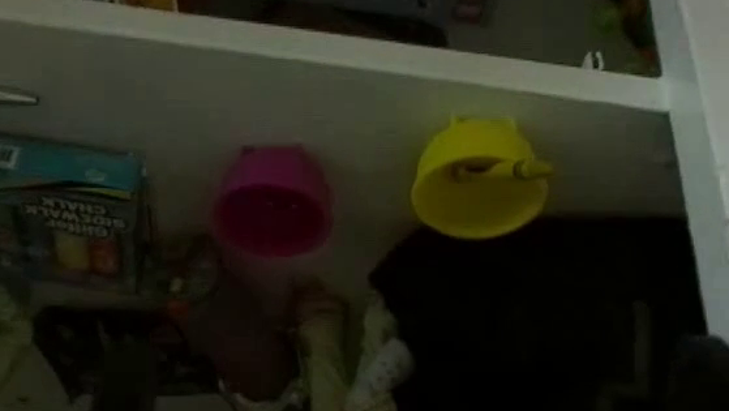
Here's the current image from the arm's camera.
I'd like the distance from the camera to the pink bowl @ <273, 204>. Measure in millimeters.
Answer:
Approximately 461 millimeters.
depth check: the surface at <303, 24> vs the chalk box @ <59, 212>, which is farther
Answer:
Looks like the surface at <303, 24>.
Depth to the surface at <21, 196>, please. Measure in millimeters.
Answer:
Its depth is about 467 millimeters.
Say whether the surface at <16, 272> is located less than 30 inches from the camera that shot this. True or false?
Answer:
True.
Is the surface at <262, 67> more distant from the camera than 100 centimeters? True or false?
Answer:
False.
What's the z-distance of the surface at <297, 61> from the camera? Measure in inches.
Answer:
That's 17.1 inches.
